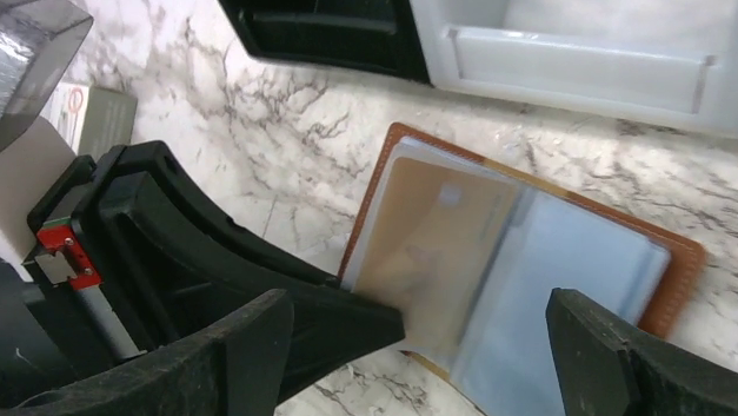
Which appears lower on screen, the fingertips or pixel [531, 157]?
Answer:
the fingertips
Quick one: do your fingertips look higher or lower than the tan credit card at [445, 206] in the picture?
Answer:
lower
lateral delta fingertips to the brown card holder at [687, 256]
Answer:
3.9 inches right
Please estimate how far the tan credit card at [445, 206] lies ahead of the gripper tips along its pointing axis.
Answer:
2.7 inches
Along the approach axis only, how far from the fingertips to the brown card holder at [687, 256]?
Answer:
1.3 inches
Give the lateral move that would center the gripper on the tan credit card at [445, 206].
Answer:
0.3 inches right
